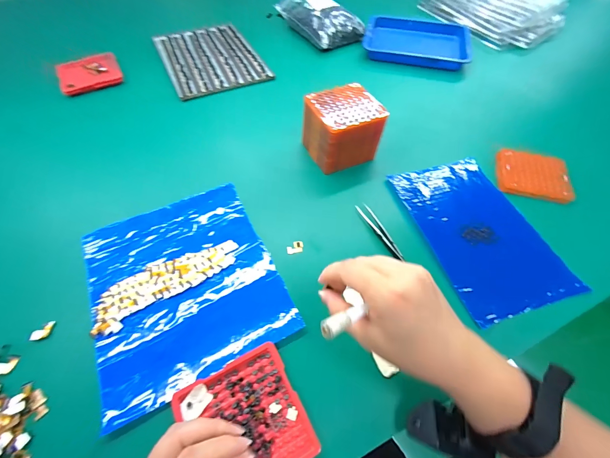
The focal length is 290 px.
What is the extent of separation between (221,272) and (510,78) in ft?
2.25

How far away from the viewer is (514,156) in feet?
1.44

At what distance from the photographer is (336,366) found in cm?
28.7

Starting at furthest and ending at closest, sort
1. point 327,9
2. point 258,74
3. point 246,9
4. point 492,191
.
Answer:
1. point 246,9
2. point 327,9
3. point 258,74
4. point 492,191

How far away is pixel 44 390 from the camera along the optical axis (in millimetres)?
270

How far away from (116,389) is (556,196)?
0.57 meters

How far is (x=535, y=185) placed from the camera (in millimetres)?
412

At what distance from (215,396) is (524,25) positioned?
89.8cm

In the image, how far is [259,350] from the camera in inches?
11.32

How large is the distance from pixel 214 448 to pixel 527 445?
0.674 feet

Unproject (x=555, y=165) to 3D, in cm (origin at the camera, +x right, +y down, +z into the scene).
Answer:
(36.7, -9.4, 42.6)

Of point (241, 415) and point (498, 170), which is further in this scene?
point (498, 170)

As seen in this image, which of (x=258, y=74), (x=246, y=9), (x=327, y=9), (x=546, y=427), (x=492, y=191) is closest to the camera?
(x=546, y=427)

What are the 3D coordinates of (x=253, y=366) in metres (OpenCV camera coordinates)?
(-0.050, 0.133, 0.281)

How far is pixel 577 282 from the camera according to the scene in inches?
13.11

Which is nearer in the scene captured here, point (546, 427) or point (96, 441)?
point (546, 427)

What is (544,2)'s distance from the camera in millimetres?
659

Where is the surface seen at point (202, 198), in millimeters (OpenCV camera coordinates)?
(-140, -42, 396)

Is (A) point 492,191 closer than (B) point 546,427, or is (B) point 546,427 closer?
(B) point 546,427

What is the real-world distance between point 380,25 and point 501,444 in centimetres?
77.1

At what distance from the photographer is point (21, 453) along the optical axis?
0.790 ft

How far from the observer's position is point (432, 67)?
594mm

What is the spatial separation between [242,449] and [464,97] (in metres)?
0.64
